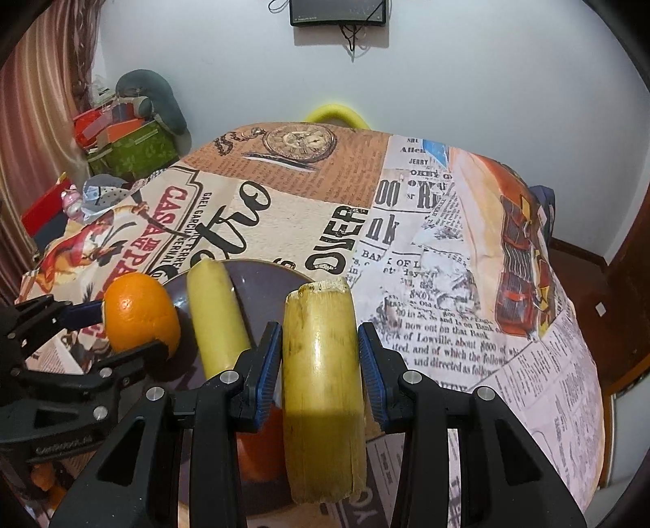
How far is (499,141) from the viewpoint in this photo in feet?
2.760

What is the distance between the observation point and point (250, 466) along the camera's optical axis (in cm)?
9.0

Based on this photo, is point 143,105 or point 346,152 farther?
point 143,105

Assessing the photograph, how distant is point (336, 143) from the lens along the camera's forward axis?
0.408 meters

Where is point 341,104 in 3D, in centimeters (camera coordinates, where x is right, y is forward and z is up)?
(10.8, 97.1, 75.4)

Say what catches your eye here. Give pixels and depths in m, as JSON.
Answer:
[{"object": "orange", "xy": [140, 312], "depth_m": 0.122}, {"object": "green box", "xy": [134, 150], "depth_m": 0.973}]

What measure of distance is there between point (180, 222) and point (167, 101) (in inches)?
50.01

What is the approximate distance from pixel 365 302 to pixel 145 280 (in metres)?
0.174

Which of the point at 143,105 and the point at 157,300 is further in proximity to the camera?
the point at 143,105

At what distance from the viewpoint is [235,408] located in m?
0.066

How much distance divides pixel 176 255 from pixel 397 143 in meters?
0.394

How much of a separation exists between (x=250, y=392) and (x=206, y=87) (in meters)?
1.480

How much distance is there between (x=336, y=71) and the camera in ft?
2.806

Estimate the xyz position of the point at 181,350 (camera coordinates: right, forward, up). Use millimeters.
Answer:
(-105, 167, -62)

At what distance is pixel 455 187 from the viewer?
0.990 feet

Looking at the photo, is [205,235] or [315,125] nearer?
[205,235]

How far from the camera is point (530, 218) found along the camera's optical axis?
29.6cm

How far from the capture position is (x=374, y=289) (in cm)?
22.4
